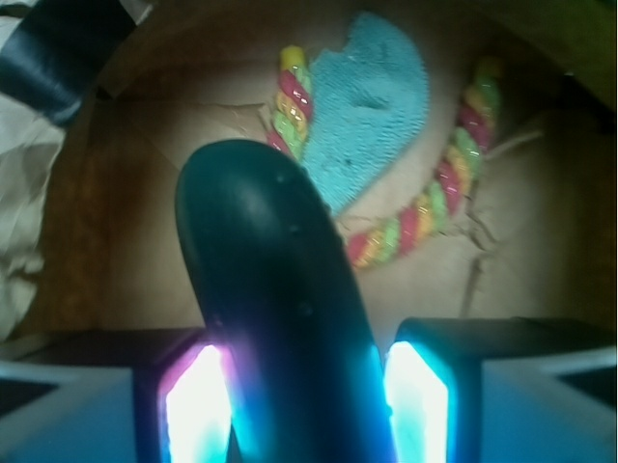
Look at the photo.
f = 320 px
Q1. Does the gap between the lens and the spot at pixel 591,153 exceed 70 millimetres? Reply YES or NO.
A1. YES

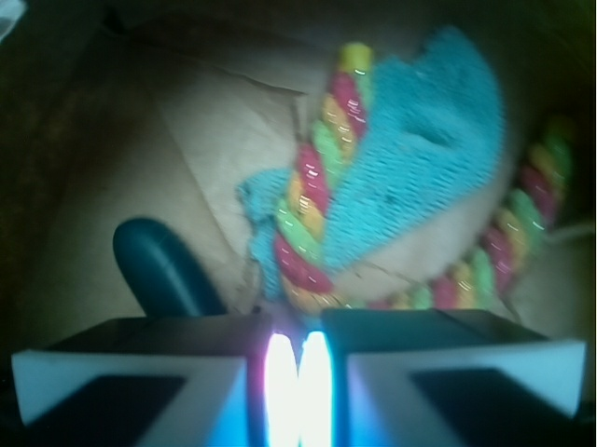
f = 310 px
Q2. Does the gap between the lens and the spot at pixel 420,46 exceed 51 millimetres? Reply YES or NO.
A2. YES

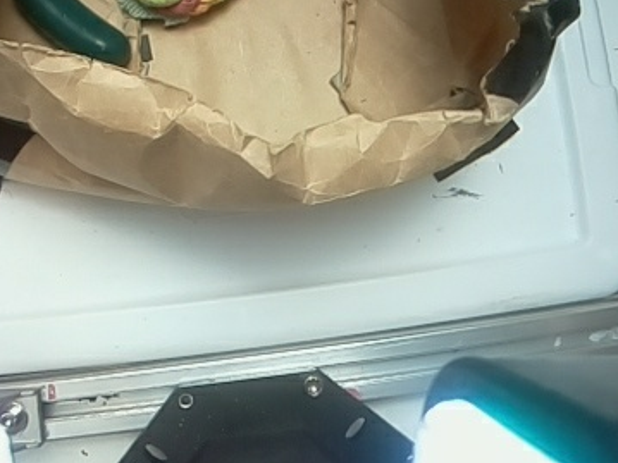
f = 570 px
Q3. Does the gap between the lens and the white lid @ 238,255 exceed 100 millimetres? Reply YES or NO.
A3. YES

